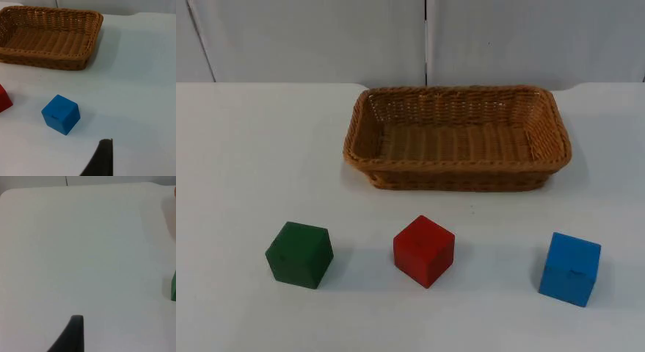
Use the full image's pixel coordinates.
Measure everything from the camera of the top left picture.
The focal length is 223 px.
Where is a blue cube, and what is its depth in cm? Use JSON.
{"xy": [61, 114], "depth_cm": 41.5}
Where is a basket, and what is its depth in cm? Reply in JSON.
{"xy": [45, 36], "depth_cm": 63.2}
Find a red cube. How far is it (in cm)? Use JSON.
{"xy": [0, 99], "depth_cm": 46.0}
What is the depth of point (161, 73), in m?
0.547
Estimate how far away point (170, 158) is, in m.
0.408
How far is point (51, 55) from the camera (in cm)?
49.8
